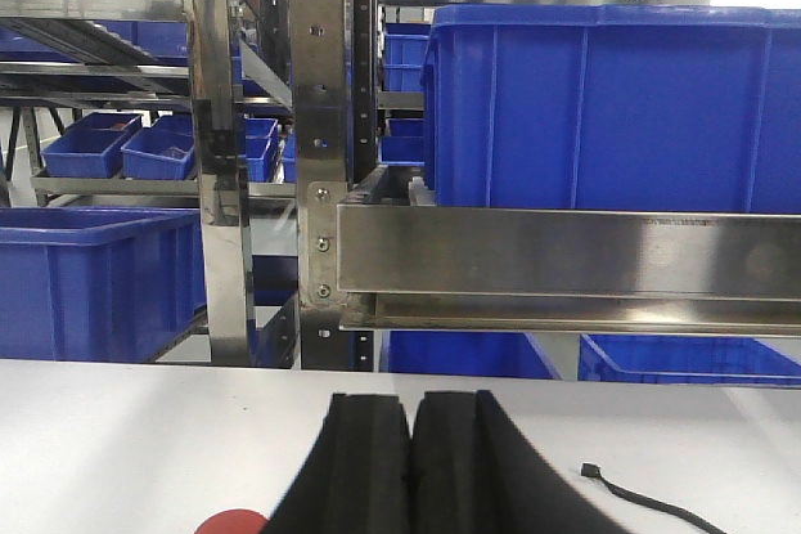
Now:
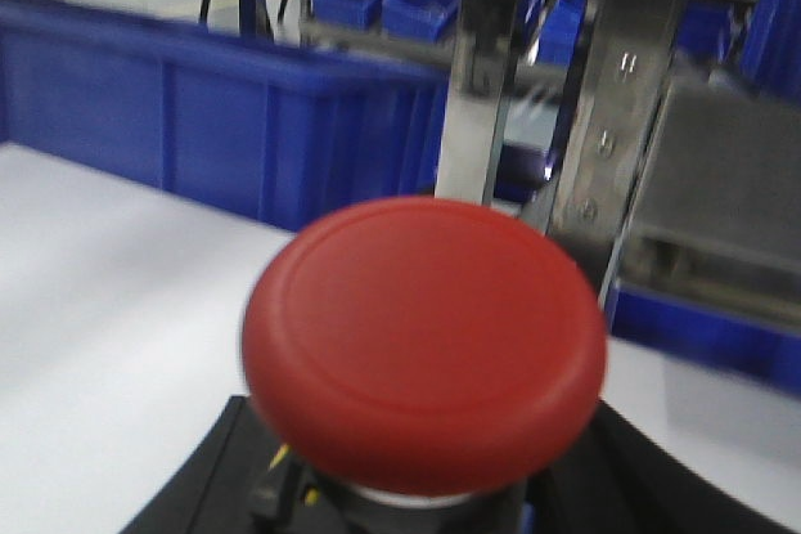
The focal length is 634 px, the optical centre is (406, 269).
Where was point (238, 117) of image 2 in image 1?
[19, 277]
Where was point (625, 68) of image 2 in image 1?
[312, 195]
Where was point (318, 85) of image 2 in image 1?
[91, 239]
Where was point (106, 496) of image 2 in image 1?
out of view
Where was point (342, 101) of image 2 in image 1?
[114, 247]
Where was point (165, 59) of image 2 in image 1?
out of view
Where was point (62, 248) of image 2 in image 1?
out of view
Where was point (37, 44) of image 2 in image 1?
out of view
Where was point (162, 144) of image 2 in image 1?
out of view
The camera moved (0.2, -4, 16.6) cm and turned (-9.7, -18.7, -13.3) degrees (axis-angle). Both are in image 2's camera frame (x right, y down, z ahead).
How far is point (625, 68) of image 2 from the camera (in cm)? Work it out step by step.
In image 1: (312, 195)
Lens distortion: small
Corrected for the turn = (312, 195) rotated by (9.7, 18.7, 13.3) degrees = (554, 86)
Parallax in x = 554 - 625 = -71 px
Pixels from centre = 554 - 406 = 148 px
Depth = (focal length * move right - pixels from centre * move ahead) / parallax = (634 * 0.2 - 148 * 16.6) / (-71) = (126.8 - 2456.8) / (-71) = -2330 / (-71) = 32.8 cm
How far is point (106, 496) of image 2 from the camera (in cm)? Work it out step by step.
In image 1: out of view, so can't triangulate
Depth ~ 29.1 cm
